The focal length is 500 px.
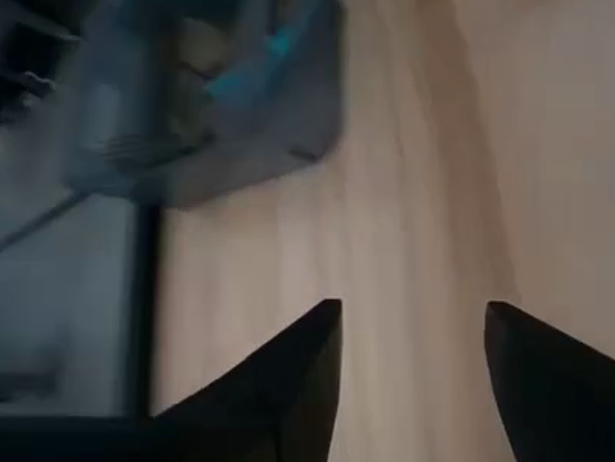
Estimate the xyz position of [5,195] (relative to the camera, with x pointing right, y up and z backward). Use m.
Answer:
(-1.967, 0.229, -3.564)

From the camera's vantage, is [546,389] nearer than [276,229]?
Yes

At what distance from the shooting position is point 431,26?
10.54 inches

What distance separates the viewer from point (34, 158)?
10.996 feet

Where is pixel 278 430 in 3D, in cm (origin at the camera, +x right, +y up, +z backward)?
(-0.3, -2.3, -5.9)

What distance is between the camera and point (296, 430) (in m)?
0.066

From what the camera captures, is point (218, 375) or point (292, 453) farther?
point (218, 375)

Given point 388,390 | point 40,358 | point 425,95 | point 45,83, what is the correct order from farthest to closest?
point 45,83, point 40,358, point 425,95, point 388,390

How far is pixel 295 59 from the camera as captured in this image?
10.74 inches

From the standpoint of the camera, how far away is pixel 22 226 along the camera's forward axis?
3.196 metres

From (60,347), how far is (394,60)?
254.2 centimetres

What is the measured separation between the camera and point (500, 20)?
23.7 cm

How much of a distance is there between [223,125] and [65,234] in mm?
2724

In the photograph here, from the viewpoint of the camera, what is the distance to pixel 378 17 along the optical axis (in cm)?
29.9

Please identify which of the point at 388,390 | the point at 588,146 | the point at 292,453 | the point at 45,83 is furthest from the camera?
the point at 45,83

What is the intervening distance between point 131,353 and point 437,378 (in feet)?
0.795

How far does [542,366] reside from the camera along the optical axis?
2.89 inches

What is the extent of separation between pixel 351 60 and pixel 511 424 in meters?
0.261

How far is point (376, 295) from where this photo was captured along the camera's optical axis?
9.93 inches

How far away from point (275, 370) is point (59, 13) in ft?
13.630

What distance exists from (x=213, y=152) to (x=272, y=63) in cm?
6.3

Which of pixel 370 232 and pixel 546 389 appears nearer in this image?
pixel 546 389

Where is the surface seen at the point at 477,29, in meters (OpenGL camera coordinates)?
(0.087, 0.103, -0.245)
